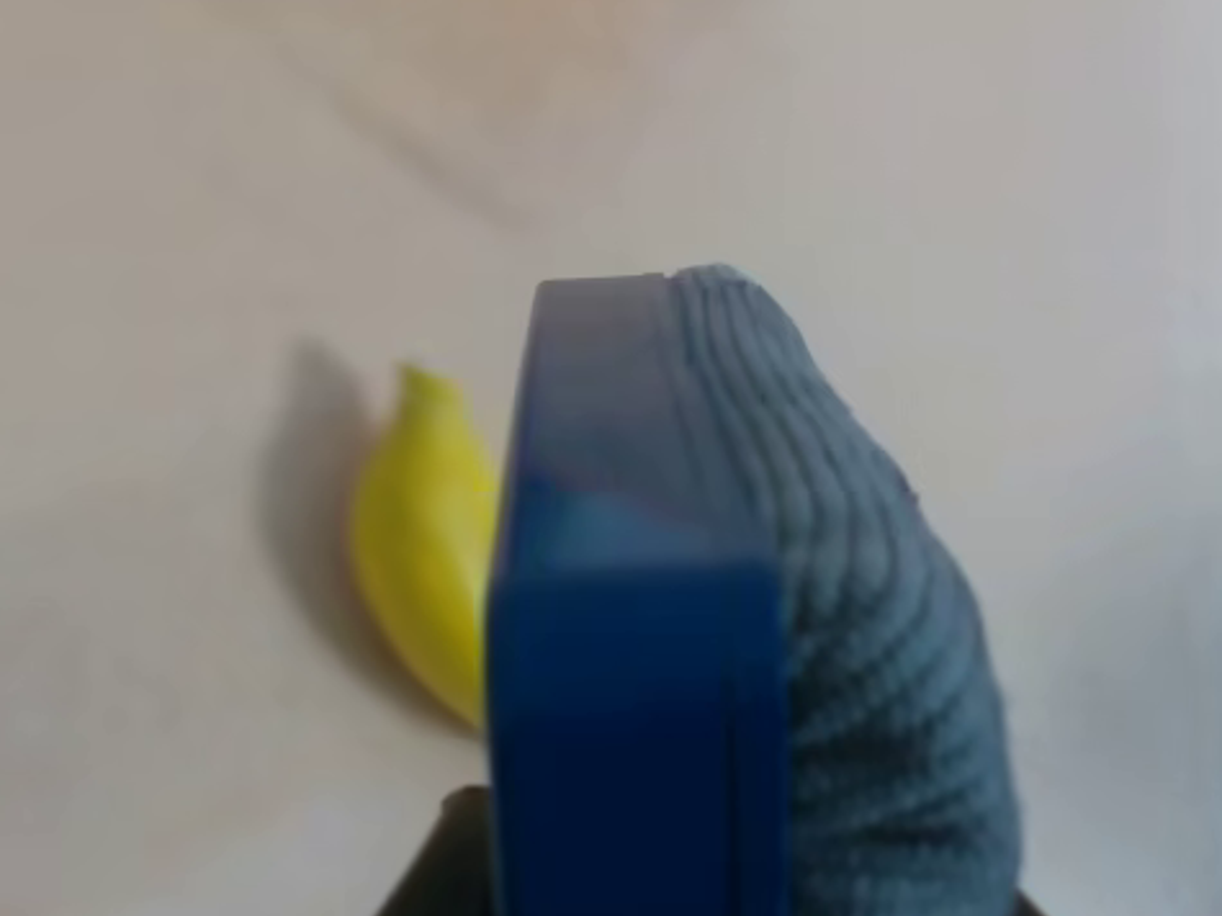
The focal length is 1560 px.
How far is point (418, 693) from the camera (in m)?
0.318
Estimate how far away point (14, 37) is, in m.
0.265
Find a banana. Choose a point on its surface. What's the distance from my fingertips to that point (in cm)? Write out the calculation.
Where the fingertips would meet: at (693, 900), depth ≈ 12.0 cm
Banana: at (423, 559), depth ≈ 29.3 cm
Ahead = object depth - fingertip depth = 29.3 - 12.0 = 17.3 cm
Right of the fingertips ≈ -4.5 cm
Down from the fingertips ≈ -2.3 cm
Total distance = √(ahead² + right² + down²) = √(17.3² + (-4.5)² + (-2.3)²) = 18.0 cm
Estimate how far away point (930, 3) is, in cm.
39.3
